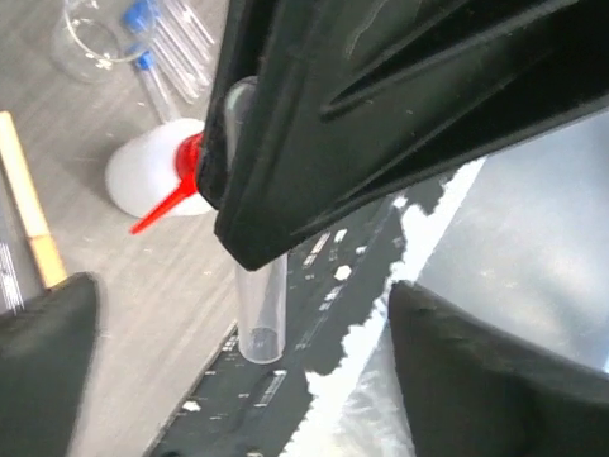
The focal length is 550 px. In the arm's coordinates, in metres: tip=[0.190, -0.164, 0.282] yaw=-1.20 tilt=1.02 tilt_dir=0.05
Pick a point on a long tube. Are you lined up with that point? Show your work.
Long tube: pixel (262, 284)
Where the gripper would land if it went straight down: (75, 266)
Gap right in the image ≈ -0.002 m
Gap up in the image ≈ 0.001 m
Image right, in the arm's axes = (cos(yaw), sin(yaw)) = (cos(-1.20), sin(-1.20)) = (0.362, -0.932)
Image up, in the arm's axes = (-sin(yaw), cos(yaw)) = (0.932, 0.362)
Move = gap right · image right + gap up · image up = -0.002 · (0.362, -0.932) + 0.001 · (0.932, 0.362) = (0.000, 0.002) m
Goal = tip + move = (0.190, -0.164) + (0.000, 0.002) = (0.190, -0.162) m
Length of the move = √(0.000² + 0.002²) = 0.002 m
Lined up (within 0.02 m)? 0.002 < 0.02, so yes
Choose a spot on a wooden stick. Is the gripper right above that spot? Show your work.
Wooden stick: pixel (9, 146)
Where the gripper would land if it went straight down: (75, 266)
Gap right in the image ≈ -0.047 m
Gap up in the image ≈ 0.080 m
Image right, in the arm's axes = (cos(yaw), sin(yaw)) = (cos(-1.20), sin(-1.20)) = (0.362, -0.932)
Image up, in the arm's axes = (-sin(yaw), cos(yaw)) = (0.932, 0.362)
Move = gap right · image right + gap up · image up = -0.047 · (0.362, -0.932) + 0.080 · (0.932, 0.362) = (0.058, 0.073) m
Goal = tip + move = (0.190, -0.164) + (0.058, 0.073) = (0.248, -0.091) m
Length of the move = √(0.058² + 0.073²) = 0.093 m
Lined up (within 0.02 m)? 0.093 ≥ 0.02, so no
